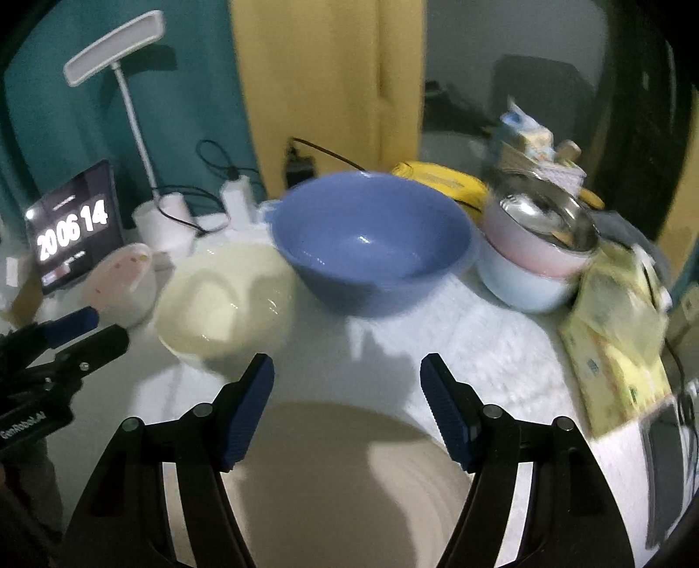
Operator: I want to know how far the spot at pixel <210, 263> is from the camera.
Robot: Approximately 22cm.
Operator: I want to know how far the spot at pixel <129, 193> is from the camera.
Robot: Approximately 33cm.
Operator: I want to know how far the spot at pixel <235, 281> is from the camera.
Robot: Approximately 24cm.
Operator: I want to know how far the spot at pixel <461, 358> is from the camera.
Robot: Approximately 20cm.
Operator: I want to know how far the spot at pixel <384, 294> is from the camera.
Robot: Approximately 17cm.
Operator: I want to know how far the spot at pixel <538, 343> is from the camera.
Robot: Approximately 20cm.
